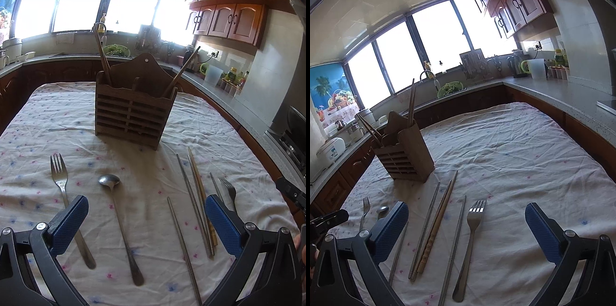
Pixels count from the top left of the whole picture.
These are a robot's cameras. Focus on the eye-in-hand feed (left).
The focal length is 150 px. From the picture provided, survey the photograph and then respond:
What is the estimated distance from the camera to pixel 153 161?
0.940ft

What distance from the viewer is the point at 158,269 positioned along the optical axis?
5.58 inches

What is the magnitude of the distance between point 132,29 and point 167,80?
1.726 m

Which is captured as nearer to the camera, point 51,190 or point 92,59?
point 51,190

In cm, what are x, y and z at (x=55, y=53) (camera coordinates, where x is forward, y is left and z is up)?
(109.5, 112.4, 118.1)

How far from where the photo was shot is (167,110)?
25.6 cm

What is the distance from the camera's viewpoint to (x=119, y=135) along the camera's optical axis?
300mm

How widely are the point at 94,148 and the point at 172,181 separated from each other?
161mm

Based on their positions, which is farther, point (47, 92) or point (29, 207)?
point (47, 92)

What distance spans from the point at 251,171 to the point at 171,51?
1.564 meters

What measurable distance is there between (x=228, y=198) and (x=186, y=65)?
284 millimetres

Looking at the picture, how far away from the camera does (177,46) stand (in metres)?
1.487

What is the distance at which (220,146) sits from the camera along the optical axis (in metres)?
0.401

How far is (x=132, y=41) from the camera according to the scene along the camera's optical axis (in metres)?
1.310

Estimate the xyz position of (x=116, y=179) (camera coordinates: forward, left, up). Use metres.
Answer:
(0.230, 0.059, -0.043)

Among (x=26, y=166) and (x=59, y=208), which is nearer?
(x=59, y=208)

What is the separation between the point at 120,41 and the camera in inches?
50.41
